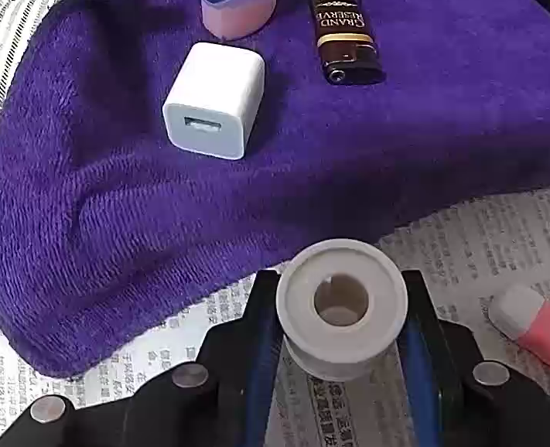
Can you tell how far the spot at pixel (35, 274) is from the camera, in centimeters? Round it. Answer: Maybe 11 centimeters.
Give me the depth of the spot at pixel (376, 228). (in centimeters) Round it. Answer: I'd say 15 centimeters.
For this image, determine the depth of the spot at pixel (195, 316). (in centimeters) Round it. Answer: The camera is 14 centimeters from the spot at pixel (195, 316).
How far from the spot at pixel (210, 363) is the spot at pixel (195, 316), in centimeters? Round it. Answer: They're about 5 centimeters apart.
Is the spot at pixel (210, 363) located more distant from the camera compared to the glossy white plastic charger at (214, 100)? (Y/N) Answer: N
